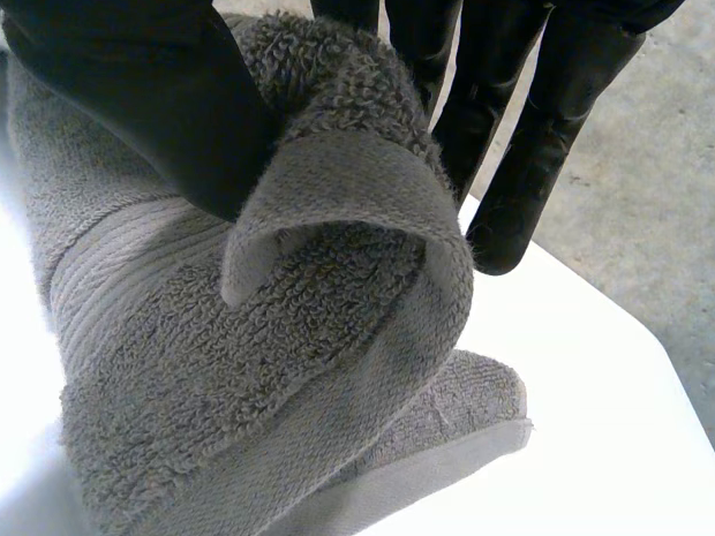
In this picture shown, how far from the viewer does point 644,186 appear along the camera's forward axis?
0.624m

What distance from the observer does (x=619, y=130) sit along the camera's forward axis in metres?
0.615

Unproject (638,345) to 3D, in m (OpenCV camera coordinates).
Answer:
(0.362, 0.100, 0.584)

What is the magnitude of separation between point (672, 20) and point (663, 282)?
34.7 centimetres

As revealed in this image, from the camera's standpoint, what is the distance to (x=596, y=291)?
0.665 m

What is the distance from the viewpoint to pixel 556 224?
683 mm

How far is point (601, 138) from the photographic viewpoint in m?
0.626

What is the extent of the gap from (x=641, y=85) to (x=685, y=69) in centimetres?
4.8

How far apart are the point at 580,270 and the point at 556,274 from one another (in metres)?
0.092

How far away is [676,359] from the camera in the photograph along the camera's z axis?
0.679 m

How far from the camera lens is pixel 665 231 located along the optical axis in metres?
0.632

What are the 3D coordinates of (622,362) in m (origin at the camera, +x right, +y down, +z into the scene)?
(0.303, 0.108, 0.519)

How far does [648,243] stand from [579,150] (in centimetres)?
16.6

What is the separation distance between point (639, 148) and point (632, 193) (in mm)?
61

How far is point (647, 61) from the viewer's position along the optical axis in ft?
1.902

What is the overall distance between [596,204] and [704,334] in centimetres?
24.4

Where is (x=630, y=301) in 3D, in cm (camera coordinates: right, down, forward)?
(40.8, 5.0, 67.8)

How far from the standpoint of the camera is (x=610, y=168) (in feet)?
2.079
